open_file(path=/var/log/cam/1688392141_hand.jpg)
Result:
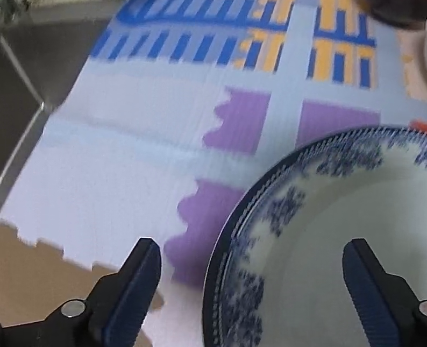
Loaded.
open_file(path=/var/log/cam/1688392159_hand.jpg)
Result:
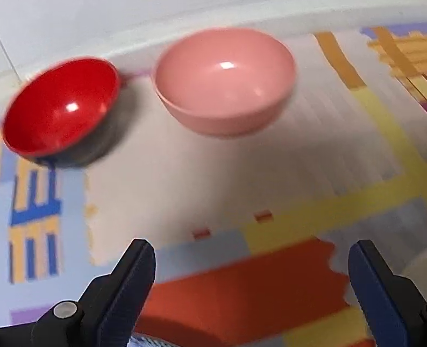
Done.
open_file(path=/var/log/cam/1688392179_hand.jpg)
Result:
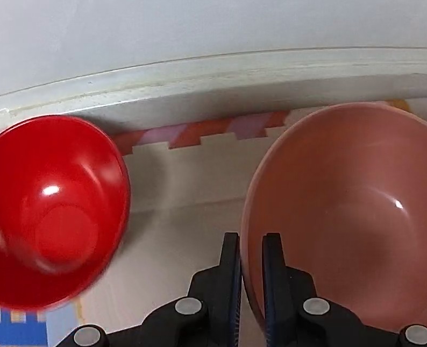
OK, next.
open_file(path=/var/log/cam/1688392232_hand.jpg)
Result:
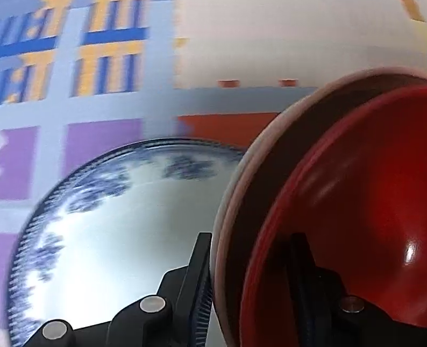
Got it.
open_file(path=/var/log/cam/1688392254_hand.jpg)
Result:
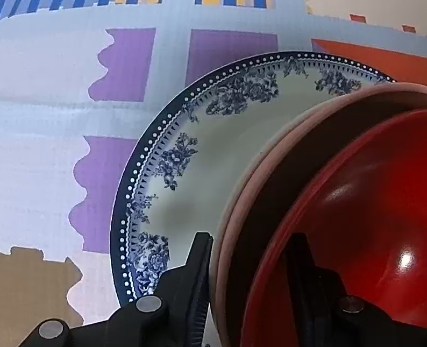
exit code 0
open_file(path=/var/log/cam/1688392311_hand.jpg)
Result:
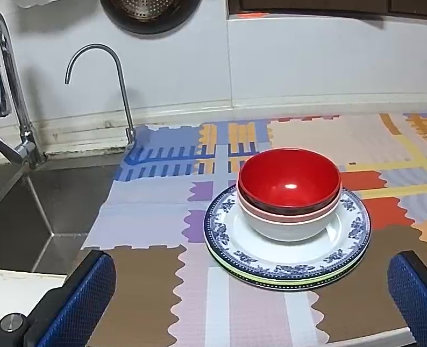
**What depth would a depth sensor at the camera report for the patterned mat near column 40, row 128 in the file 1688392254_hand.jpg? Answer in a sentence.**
The z-distance from the camera to the patterned mat near column 40, row 128 in the file 1688392254_hand.jpg is 19.8 cm.

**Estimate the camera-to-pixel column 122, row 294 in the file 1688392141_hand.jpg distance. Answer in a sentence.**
The z-distance from the camera to pixel column 122, row 294 in the file 1688392141_hand.jpg is 8.3 cm.

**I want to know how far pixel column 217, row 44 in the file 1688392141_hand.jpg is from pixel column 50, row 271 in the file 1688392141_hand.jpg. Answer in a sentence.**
Pixel column 217, row 44 in the file 1688392141_hand.jpg and pixel column 50, row 271 in the file 1688392141_hand.jpg are 23.3 cm apart.

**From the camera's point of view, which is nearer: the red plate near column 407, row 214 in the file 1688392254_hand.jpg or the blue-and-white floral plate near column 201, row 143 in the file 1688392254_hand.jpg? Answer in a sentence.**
Of the red plate near column 407, row 214 in the file 1688392254_hand.jpg and the blue-and-white floral plate near column 201, row 143 in the file 1688392254_hand.jpg, the one in front from the camera's view is the red plate.

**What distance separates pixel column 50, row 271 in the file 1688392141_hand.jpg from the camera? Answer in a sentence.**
Pixel column 50, row 271 in the file 1688392141_hand.jpg sits 19.6 cm from the camera.

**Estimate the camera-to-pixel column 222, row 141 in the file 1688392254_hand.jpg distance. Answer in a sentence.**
Relative to the camera, pixel column 222, row 141 in the file 1688392254_hand.jpg sits at a depth of 17.8 cm.

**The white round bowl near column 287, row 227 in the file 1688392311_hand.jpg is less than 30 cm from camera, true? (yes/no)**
no

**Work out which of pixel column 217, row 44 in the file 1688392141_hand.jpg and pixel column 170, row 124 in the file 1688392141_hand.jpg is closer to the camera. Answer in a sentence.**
Between pixel column 217, row 44 in the file 1688392141_hand.jpg and pixel column 170, row 124 in the file 1688392141_hand.jpg, the one more in the foreground is pixel column 170, row 124 in the file 1688392141_hand.jpg.

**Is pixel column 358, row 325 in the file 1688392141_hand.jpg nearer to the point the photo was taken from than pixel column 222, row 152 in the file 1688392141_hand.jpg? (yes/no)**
yes

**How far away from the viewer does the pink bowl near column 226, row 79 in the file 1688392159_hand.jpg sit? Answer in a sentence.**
The camera sees the pink bowl near column 226, row 79 in the file 1688392159_hand.jpg at a depth of 32.1 cm.

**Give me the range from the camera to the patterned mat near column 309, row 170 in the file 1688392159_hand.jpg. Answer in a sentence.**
The camera is separated from the patterned mat near column 309, row 170 in the file 1688392159_hand.jpg by 27.2 cm.

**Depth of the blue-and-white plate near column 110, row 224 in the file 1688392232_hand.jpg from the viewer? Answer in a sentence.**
The camera sees the blue-and-white plate near column 110, row 224 in the file 1688392232_hand.jpg at a depth of 19.2 cm.

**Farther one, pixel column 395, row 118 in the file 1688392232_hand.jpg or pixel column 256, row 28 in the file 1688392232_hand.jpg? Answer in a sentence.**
Between pixel column 395, row 118 in the file 1688392232_hand.jpg and pixel column 256, row 28 in the file 1688392232_hand.jpg, the greater distance from the camera belongs to pixel column 256, row 28 in the file 1688392232_hand.jpg.

